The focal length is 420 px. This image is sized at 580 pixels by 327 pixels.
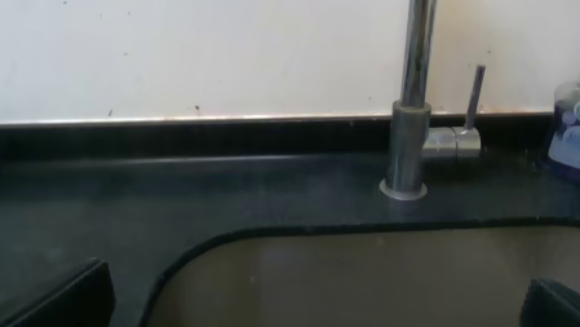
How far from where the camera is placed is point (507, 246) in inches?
15.98

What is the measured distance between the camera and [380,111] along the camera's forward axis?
517 mm

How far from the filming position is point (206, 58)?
485 millimetres

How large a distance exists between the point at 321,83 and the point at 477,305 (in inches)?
11.66

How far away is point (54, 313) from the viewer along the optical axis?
0.081 meters

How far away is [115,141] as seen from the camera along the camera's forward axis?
0.516 m

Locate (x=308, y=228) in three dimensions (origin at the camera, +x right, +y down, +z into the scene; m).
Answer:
(0.018, 0.060, 0.401)

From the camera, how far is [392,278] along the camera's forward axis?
41.6cm

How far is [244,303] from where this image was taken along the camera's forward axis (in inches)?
15.87

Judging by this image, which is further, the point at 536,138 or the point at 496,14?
the point at 536,138

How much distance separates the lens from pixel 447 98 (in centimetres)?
51.8

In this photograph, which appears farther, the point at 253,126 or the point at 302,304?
the point at 253,126

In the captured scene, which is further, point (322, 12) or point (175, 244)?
point (322, 12)

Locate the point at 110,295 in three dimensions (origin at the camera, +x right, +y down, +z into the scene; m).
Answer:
(-0.041, 0.030, 0.102)

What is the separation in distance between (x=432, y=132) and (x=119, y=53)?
35.3cm

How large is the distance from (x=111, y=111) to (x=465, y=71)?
0.430m

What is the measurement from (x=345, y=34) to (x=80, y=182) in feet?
1.125

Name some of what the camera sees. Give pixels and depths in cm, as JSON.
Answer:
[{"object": "sink", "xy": [332, 281], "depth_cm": 41.4}, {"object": "faucet", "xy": [419, 60], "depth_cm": 38.2}]
